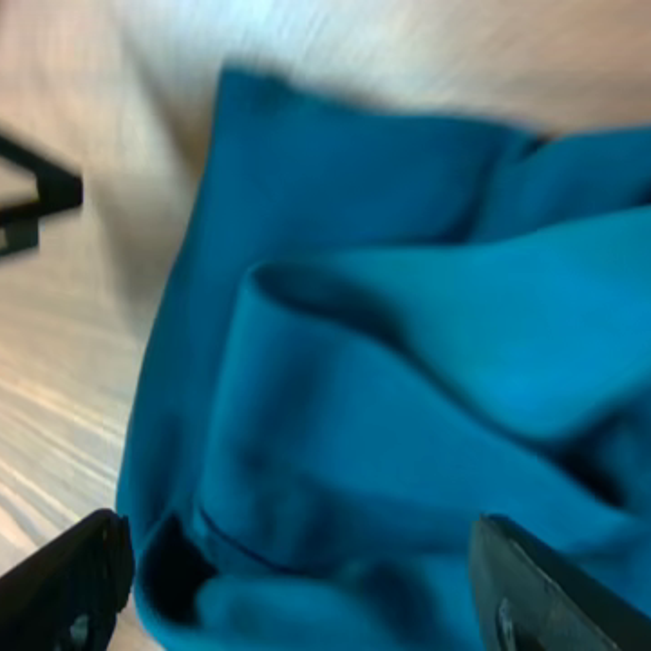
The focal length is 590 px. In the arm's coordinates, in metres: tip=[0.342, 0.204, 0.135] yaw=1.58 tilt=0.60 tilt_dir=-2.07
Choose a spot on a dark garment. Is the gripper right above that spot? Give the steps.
Dark garment: pixel (489, 315)
Spot straight below the gripper: (495, 373)
Error right in the picture ~ -0.003 m
Error up in the picture ~ 0.021 m
Picture right, in the arm's axes = (cos(yaw), sin(yaw)) = (cos(1.58), sin(1.58)) = (-0.009, 1.000)
Picture up, in the arm's axes = (-sin(yaw), cos(yaw)) = (-1.000, -0.009)
Move = error right * picture right + error up * picture up = -0.003 * (-0.009, 1.000) + 0.021 * (-1.000, -0.009) = (-0.021, -0.003) m
Target = tip + move = (0.342, 0.204) + (-0.021, -0.003) = (0.321, 0.201) m
Distance to move = sqrt((-0.021)**2 + (-0.003)**2) = 0.021 m
Lined up (within 0.02 m)? 0.021 >= 0.02, so no
